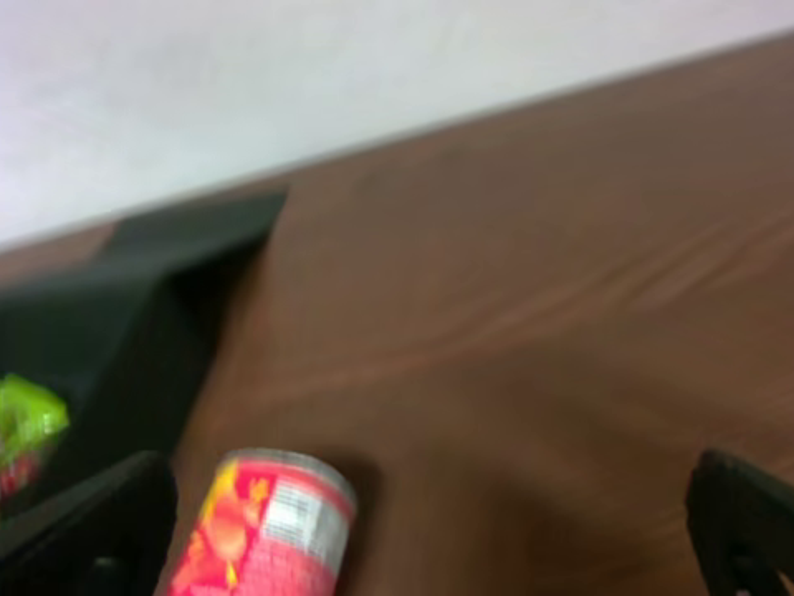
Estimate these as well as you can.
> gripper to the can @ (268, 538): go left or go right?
left
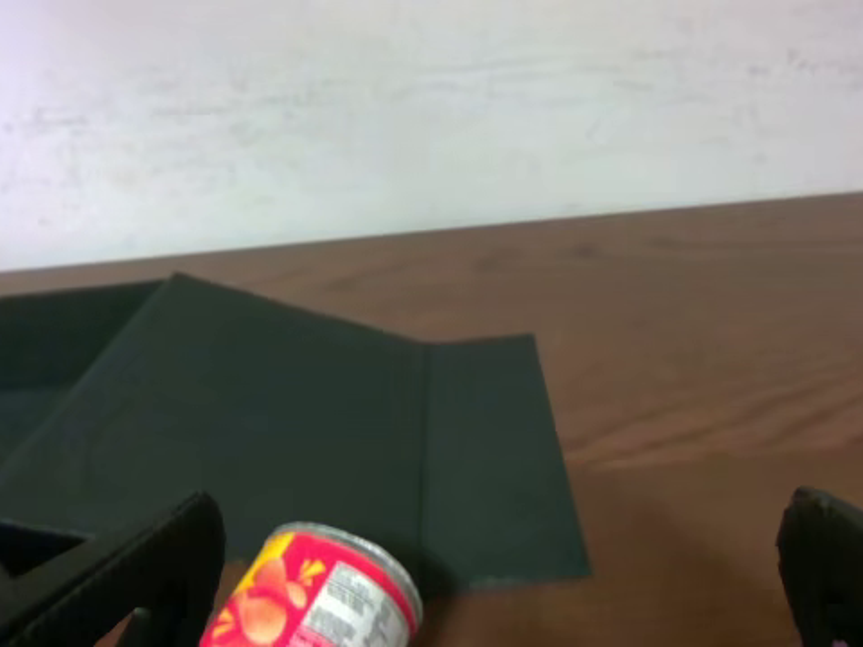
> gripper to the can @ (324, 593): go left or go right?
left
